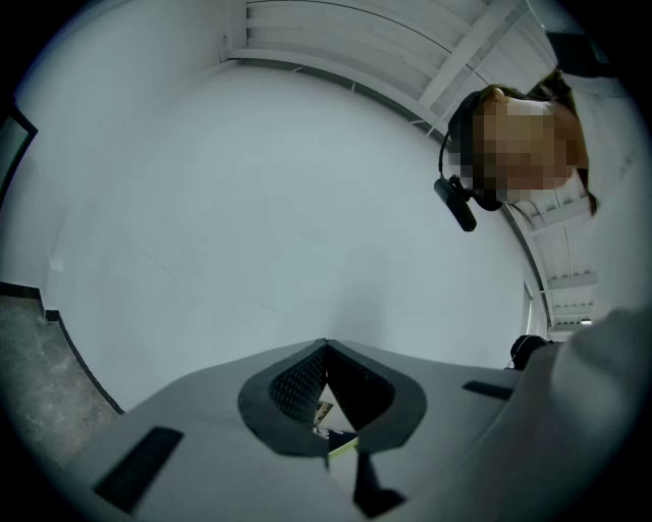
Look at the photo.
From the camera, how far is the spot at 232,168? 53.9 centimetres
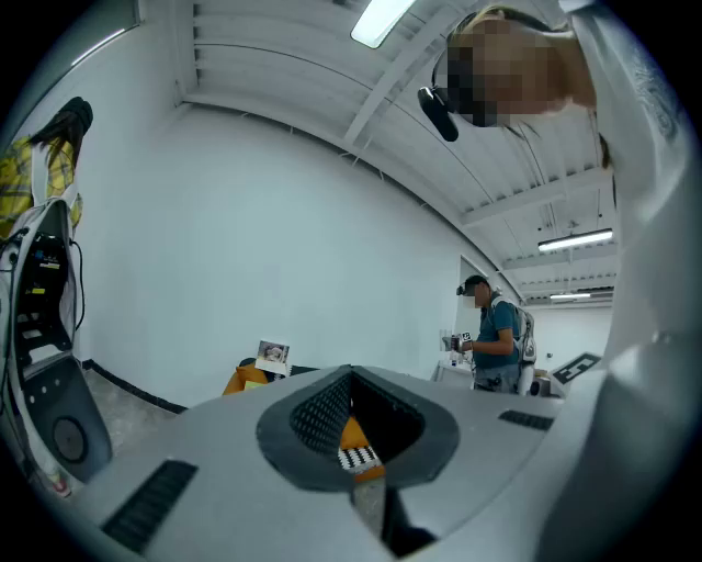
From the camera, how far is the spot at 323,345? 125.8 centimetres
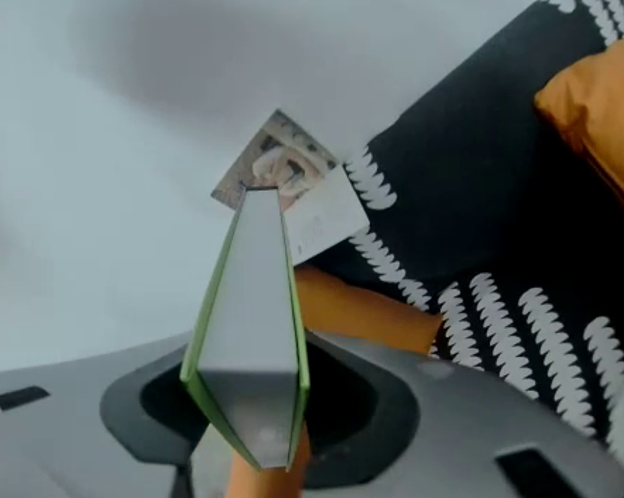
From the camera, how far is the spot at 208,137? 30.9 centimetres
